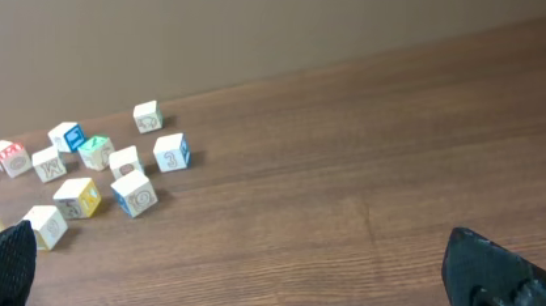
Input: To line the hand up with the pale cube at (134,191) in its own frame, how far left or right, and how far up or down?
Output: 10 cm left / 18 cm down
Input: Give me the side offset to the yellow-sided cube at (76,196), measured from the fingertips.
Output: 16 cm left
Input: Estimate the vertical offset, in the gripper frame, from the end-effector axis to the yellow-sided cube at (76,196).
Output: 20 cm down
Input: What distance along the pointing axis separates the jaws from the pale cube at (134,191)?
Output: 26 cm
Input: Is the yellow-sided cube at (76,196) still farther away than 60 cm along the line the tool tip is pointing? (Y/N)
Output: N
